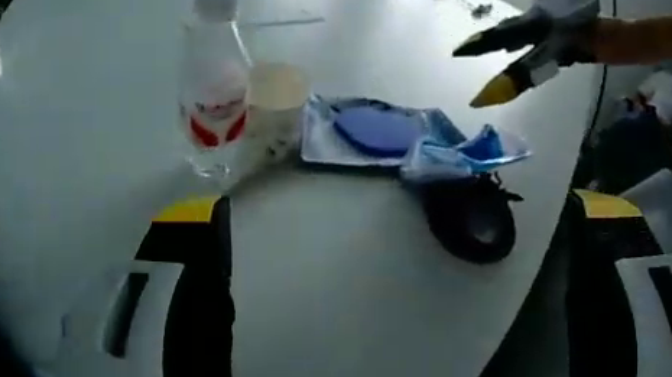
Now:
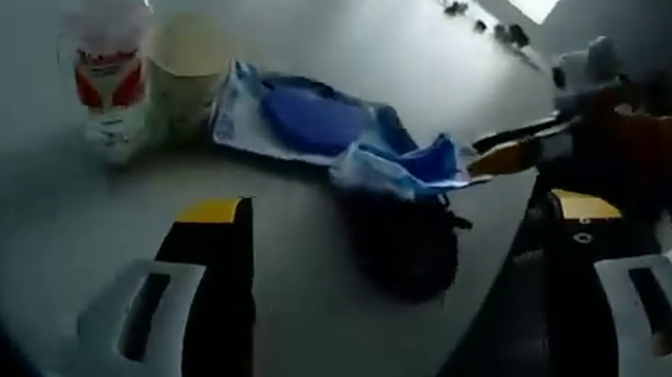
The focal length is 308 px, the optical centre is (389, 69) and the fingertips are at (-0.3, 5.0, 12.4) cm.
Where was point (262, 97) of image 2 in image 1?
[333, 119]
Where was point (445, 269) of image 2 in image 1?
[507, 237]
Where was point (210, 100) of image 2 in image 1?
[298, 126]
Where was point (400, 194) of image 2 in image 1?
[460, 173]
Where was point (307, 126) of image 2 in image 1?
[375, 136]
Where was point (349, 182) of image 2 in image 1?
[418, 174]
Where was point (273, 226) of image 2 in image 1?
[360, 220]
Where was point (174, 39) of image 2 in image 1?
[267, 84]
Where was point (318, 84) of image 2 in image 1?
[375, 101]
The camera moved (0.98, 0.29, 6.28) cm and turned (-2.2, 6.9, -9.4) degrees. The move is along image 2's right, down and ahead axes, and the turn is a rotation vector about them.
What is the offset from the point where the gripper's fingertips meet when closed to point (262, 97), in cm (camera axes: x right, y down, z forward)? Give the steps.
In image 1: (333, 119)
Lens distortion: too large to triangulate
Depth ≈ 28.9 cm
Right of the camera ≈ -12.8 cm
Down from the camera ≈ 2.8 cm
From the fingertips = (right, down, depth) - fingertips = (-12.8, 2.8, 28.9) - (-0.3, 5.0, 12.4) = (-12.5, -2.2, 16.5) cm
Would closing now pinch that exact spot? no
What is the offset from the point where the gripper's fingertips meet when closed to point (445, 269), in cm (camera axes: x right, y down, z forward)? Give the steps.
In image 1: (507, 237)
Lens distortion: significant, but it mostly cancels in the depth
With the camera's turn undone = (507, 237) rotated by (2.2, -6.9, 9.4) degrees = (438, 230)
Parallax in y = 230 - 269 = -39 px
Pixels from centre = 230 - 69 = 161 px
Depth = (focal length · move down - pixels from centre · move ahead) / parallax = (308 · 0.29 - 161 · 6.28) / (-39) = (89.32 - 1011.08) / (-39) = -921.76 / (-39) = 23.6 cm
Right of the camera ≈ 5.1 cm
Down from the camera ≈ 18.4 cm
From the fingertips = (right, down, depth) - fingertips = (5.1, 18.4, 23.6) - (-0.3, 5.0, 12.4) = (5.4, 13.4, 11.2) cm
Would closing now pinch that exact spot? no
